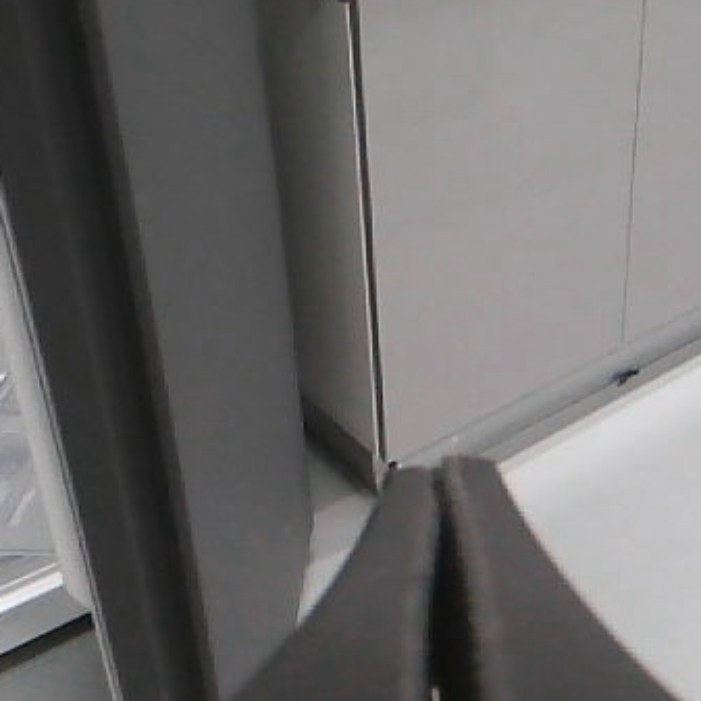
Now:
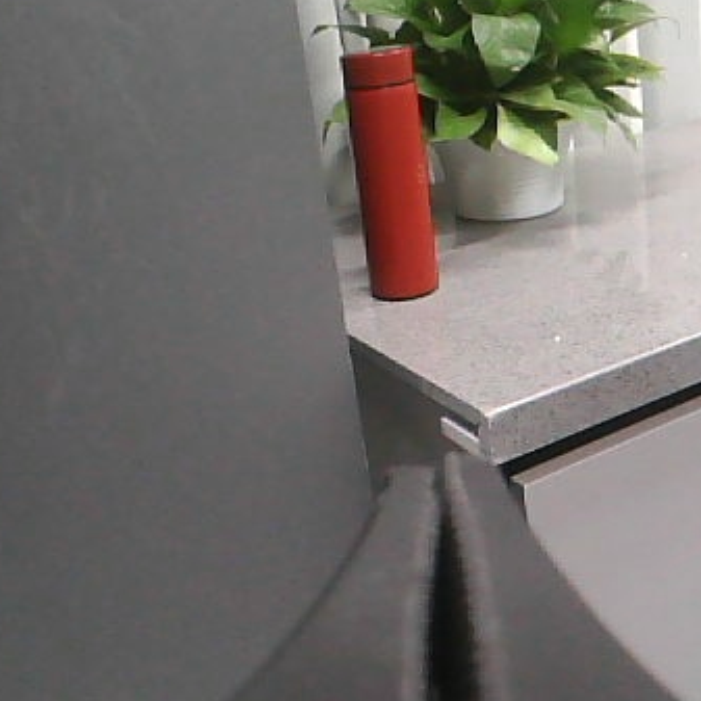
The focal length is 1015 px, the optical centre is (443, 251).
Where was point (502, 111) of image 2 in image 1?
out of view
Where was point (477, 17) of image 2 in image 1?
out of view
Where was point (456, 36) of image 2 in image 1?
out of view
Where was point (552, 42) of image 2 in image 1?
out of view
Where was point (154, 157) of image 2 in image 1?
out of view
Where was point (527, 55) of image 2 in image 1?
out of view
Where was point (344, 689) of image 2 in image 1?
on the gripper
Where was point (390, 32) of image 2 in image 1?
out of view
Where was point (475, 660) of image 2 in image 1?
on the gripper
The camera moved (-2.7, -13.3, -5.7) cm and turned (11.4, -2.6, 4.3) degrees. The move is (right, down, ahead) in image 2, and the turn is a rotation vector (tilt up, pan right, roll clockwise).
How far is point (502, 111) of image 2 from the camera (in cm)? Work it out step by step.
In image 1: out of view, so can't triangulate
Estimated depth ~ 112.6 cm
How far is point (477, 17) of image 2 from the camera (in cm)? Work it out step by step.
In image 1: out of view, so can't triangulate
Estimated depth ~ 108.2 cm
